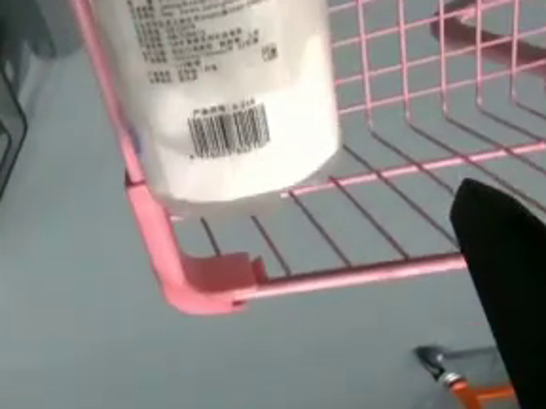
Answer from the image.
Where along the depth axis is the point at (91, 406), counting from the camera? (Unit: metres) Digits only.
1.317
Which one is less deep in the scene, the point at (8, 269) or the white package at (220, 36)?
white package at (220, 36)
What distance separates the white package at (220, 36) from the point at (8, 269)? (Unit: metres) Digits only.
0.994
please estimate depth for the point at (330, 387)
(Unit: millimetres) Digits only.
1443
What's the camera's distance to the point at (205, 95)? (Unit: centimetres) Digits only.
20.8
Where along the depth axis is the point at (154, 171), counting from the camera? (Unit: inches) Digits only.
9.3
